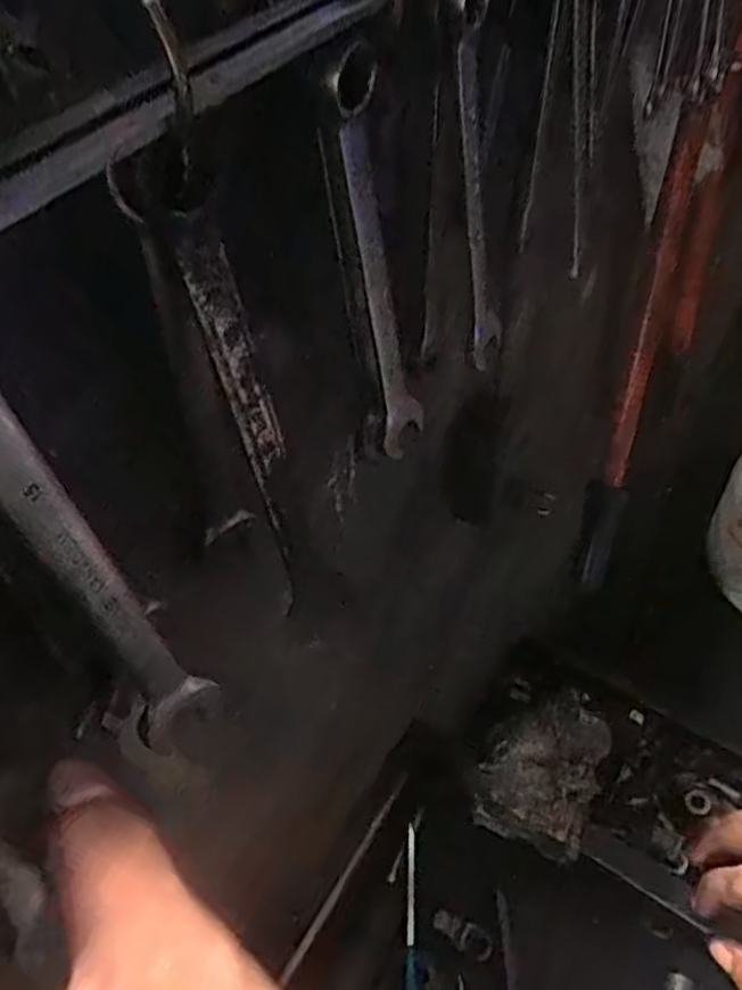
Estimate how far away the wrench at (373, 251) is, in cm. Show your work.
Edges: (344, 54), (399, 456)
Real size parallel to the image plane ≈ 14.2 cm
Apparent size = sqrt((399 - 344)^2 + (456 - 54)^2) = 406 px
Focal length ≈ 710 px
Distance = focal length * real size / apparent size = 710 * 14.2 / 406 = 24.8 cm
